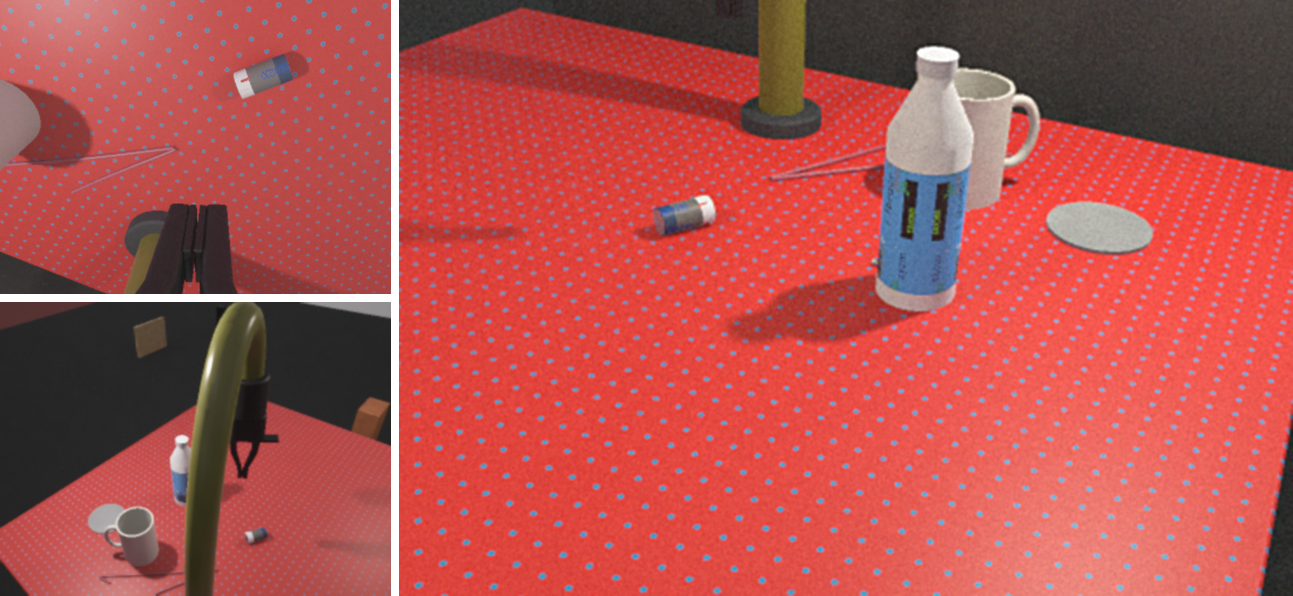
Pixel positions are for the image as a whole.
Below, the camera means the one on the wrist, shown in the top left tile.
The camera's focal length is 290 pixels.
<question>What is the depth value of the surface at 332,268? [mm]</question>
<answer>433 millimeters</answer>
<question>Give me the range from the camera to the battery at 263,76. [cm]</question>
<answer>25.6 centimeters</answer>
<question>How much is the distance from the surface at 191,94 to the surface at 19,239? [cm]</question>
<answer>33.8 centimeters</answer>
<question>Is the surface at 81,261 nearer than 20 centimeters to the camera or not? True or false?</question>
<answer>False</answer>
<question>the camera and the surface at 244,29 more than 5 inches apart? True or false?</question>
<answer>True</answer>
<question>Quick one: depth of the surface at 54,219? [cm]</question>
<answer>42.3 centimeters</answer>
